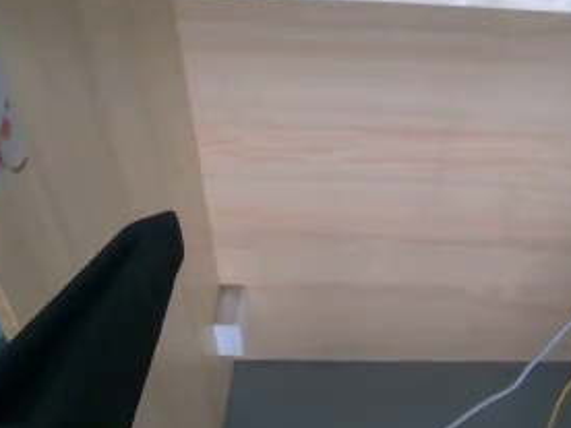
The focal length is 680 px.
Guess how far the spot at column 555, row 255 is from the lens. Round it. Spell it out.
One hundred one centimetres
What depth would a depth sensor at the camera report for the spot at column 236, row 87? Round it. Spell it out.
Eighty-five centimetres
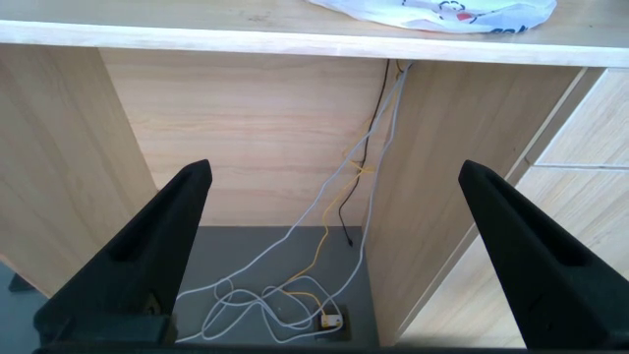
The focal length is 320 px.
Guess how far the spot at column 295, row 45 is from the lens. Round it. Spell it out.
Twenty-seven centimetres
What depth would a depth sensor at the camera report for the spot at column 31, row 273? Round it. Spell it out.
Sixty centimetres
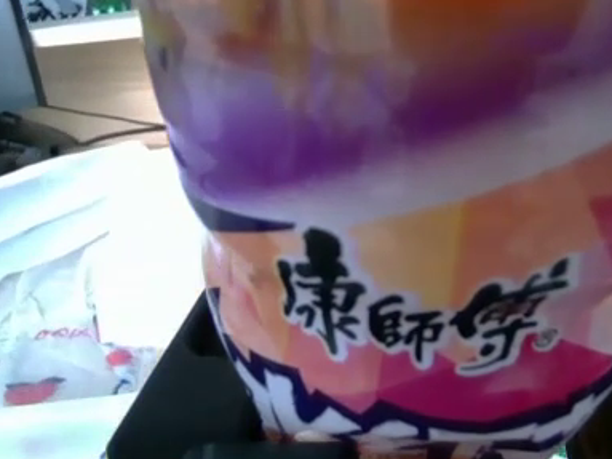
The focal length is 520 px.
Guess how far the spot at column 186, row 275 is from the lens. Round it. Spell it out.
Thirty-four centimetres
What depth would a depth sensor at the camera report for the spot at column 8, row 279? Round it. Spell it out.
Forty-seven centimetres
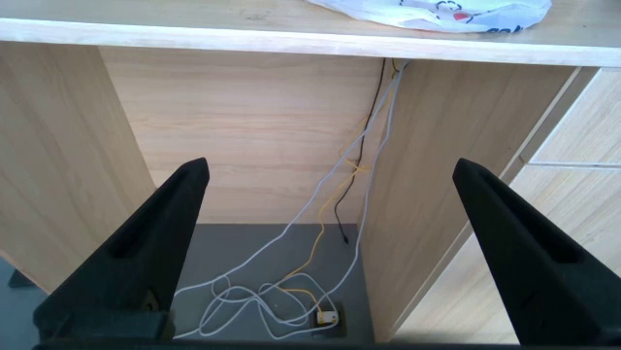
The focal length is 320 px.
Guess how far the spot at column 83, row 235 is from the lens. Round it. Spell it out.
Seventy-one centimetres
What depth would a depth sensor at the camera report for the spot at column 533, row 290? Round it. Spell it out.
Nine centimetres
